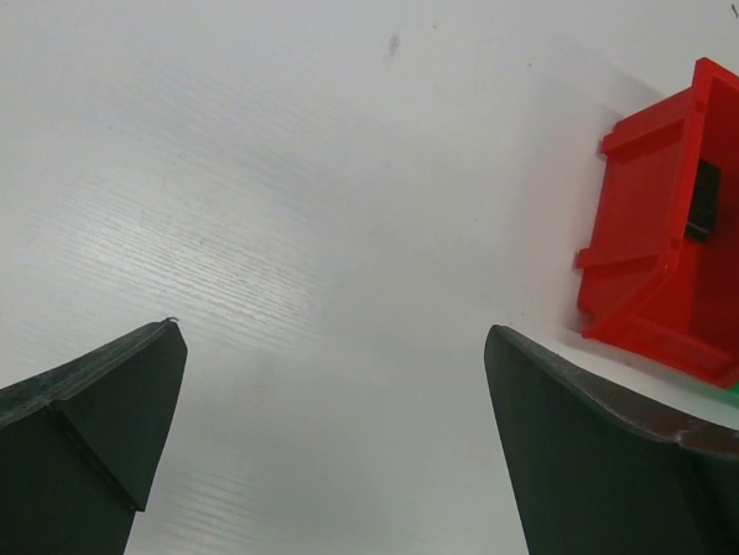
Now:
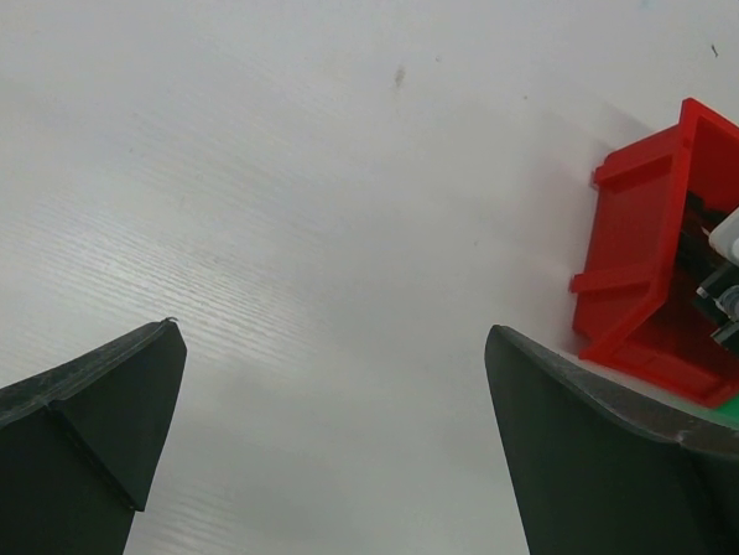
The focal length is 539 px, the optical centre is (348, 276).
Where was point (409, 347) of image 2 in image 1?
[405, 328]
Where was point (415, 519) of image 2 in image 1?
[413, 505]
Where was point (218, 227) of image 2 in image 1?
[203, 206]
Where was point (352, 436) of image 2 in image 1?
[346, 421]
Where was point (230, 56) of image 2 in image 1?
[212, 26]
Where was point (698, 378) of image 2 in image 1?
[711, 356]
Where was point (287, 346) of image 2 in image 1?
[277, 329]
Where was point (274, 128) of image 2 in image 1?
[259, 101]
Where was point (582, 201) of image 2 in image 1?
[588, 172]
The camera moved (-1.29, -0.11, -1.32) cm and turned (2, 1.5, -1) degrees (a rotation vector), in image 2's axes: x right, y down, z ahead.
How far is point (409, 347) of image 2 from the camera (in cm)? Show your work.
Match in image 1: (405, 328)
Lens distortion: small
Without the rotation = (405, 328) rotated by (-2, -1.5, 1) degrees = (390, 348)
Shift in x = 390 − 409 = -19 px
Pixels from centre = 390 − 348 = 42 px
Depth = (focal length × move right − pixels from centre × move ahead) ÷ shift = (539 × (-1.29) − 42 × (-1.32)) ÷ (-19) = (-695.31 − (-55.44)) ÷ (-19) = -639.87 ÷ (-19) = 33.7 cm
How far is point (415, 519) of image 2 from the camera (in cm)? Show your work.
Match in image 1: (413, 505)
Lens distortion: small
Without the rotation = (413, 505) rotated by (-2, -1.5, 1) degrees = (395, 528)
Shift in x = 395 − 415 = -20 px
Pixels from centre = 395 − 348 = 47 px
Depth = (focal length × move right − pixels from centre × move ahead) ÷ shift = (539 × (-1.29) − 47 × (-1.32)) ÷ (-20) = (-695.31 − (-62.04)) ÷ (-20) = -633.27 ÷ (-20) = 31.7 cm
